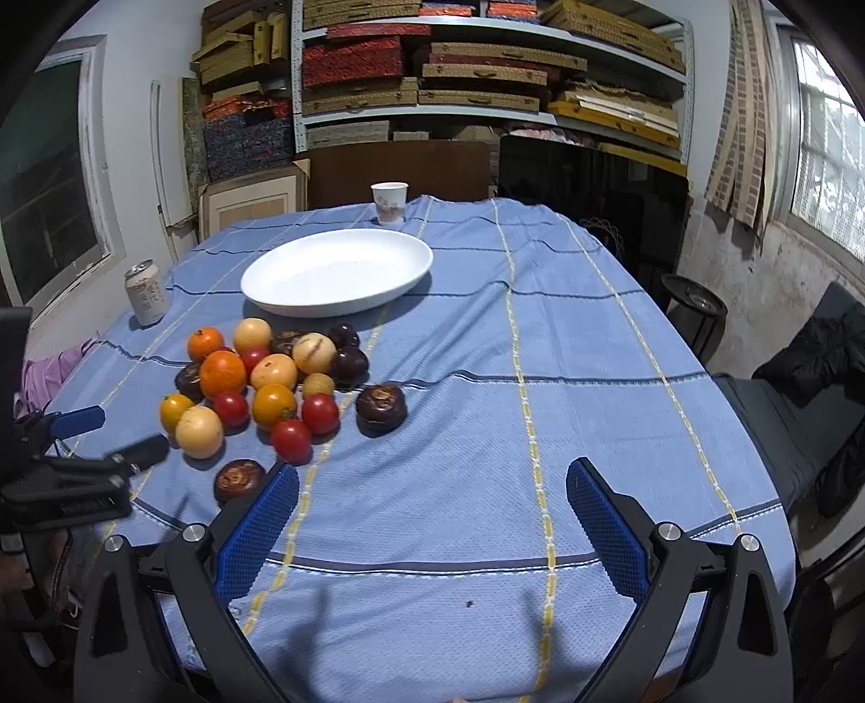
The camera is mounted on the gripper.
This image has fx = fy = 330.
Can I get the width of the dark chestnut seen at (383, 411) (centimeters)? approximately 3.6 centimetres
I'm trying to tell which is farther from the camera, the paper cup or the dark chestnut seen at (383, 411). the paper cup
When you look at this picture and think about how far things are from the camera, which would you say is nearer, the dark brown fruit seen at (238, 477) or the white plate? the dark brown fruit
